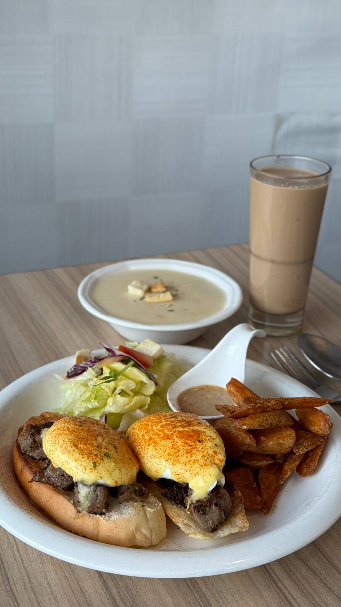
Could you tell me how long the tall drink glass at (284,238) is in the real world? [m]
I make the tall drink glass at (284,238) about 0.170 metres.
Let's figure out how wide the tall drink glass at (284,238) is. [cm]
Around 6.4 centimetres across.
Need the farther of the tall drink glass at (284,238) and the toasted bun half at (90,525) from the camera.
The tall drink glass lies farther out.
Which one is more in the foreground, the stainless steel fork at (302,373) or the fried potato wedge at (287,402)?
The fried potato wedge.
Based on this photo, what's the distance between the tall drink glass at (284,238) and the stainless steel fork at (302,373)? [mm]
Around 128 millimetres, point to point.
